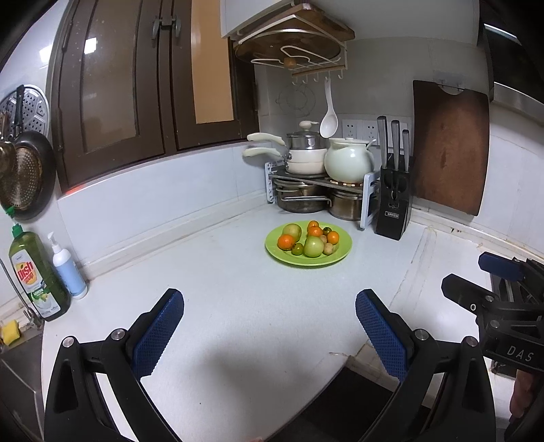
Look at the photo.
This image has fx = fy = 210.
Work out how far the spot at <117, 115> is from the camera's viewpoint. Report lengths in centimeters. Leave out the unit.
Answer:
42.8
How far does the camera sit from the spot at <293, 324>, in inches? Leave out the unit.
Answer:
12.4
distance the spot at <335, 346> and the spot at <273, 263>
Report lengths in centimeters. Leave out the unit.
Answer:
24.6
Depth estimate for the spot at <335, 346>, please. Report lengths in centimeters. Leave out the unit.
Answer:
26.6
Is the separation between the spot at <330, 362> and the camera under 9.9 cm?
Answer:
no
